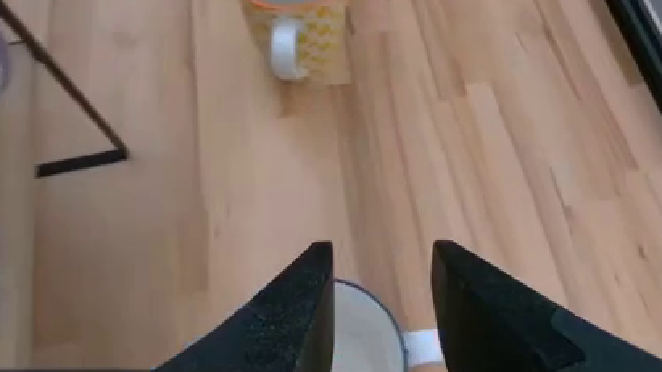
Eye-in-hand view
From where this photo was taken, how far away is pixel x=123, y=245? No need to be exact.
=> Approx. 40 centimeters
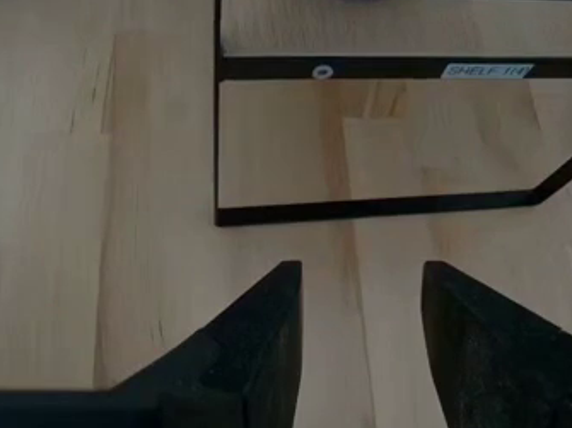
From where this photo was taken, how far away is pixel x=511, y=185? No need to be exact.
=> Approx. 35 centimeters
